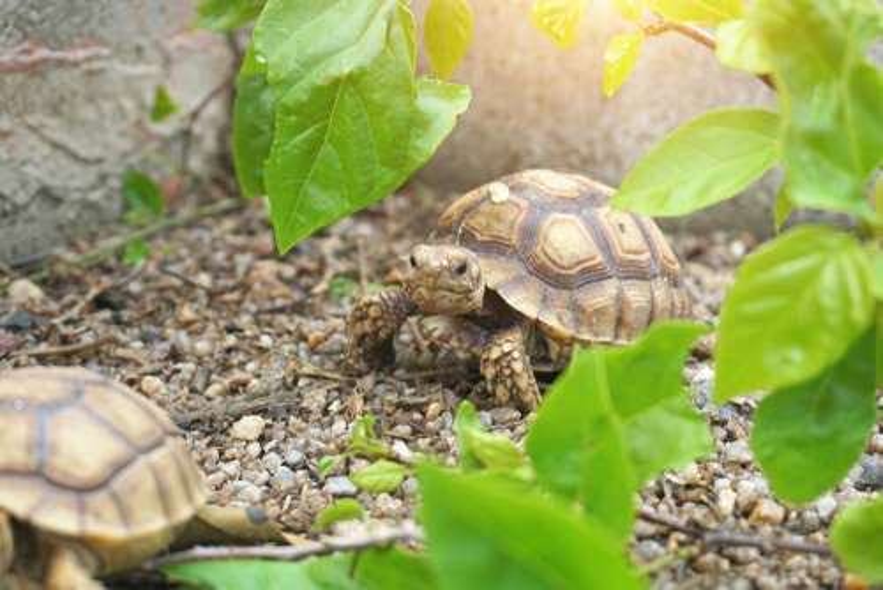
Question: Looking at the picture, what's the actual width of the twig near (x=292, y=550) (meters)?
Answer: 0.005 m

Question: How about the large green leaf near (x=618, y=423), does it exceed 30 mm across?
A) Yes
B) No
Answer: A) Yes

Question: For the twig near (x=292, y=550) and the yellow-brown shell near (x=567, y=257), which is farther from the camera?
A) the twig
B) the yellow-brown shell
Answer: B) the yellow-brown shell

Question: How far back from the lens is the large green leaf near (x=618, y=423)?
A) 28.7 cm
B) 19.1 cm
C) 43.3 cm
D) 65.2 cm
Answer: C) 43.3 cm

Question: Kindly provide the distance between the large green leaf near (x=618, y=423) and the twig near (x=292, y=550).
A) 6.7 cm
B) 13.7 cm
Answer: B) 13.7 cm

